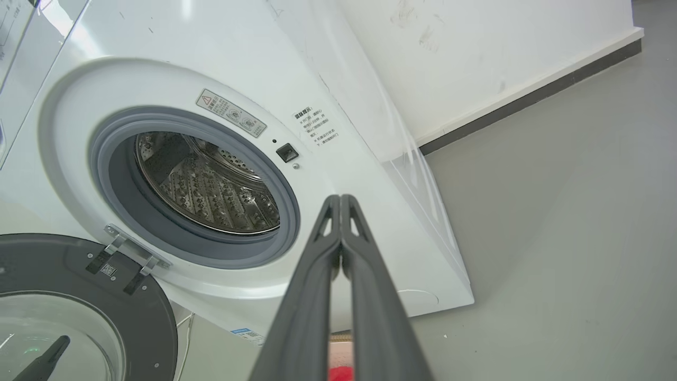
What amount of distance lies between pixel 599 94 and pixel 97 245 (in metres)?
1.262

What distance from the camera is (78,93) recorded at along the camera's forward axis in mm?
317

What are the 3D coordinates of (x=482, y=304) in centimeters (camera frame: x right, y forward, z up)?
(30.0, 52.9, -24.0)

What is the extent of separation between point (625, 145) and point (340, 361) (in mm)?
790

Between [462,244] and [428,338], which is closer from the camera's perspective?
[428,338]

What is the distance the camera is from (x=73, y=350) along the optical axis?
1.377 feet

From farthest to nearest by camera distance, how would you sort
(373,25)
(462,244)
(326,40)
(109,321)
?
(373,25)
(462,244)
(109,321)
(326,40)

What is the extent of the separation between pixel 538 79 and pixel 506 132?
176 mm

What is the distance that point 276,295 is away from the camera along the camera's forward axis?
554 mm

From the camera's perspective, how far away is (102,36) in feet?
0.845

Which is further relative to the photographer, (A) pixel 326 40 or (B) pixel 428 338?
(B) pixel 428 338

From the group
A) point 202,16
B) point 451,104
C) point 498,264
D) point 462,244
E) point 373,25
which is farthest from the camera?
point 451,104

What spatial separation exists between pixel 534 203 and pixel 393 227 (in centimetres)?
44.3

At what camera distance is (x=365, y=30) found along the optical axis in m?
0.746

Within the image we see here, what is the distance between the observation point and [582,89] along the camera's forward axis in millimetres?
743

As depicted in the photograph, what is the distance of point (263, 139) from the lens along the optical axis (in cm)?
33.9

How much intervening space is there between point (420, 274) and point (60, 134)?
2.000 feet

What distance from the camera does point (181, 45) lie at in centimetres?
25.6

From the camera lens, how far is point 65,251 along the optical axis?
0.429 meters

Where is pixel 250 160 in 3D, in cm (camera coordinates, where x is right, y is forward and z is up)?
(-11.7, 35.6, 3.7)

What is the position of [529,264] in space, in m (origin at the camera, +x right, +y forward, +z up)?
(0.398, 0.527, -0.158)

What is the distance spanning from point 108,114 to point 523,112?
1.041 metres

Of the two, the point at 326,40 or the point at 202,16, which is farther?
the point at 326,40
